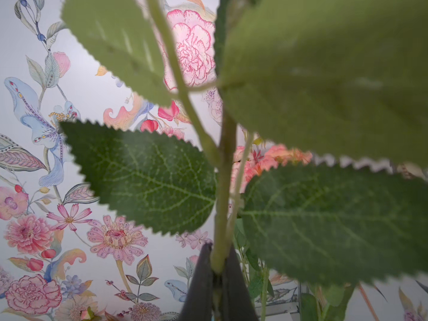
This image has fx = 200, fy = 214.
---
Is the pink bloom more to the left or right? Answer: left
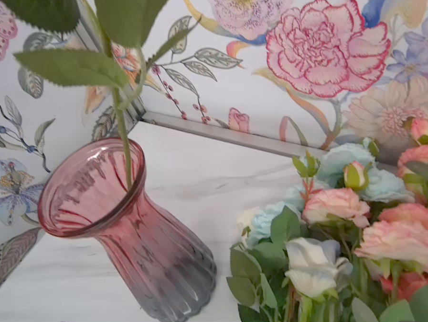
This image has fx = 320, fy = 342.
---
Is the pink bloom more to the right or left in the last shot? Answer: right
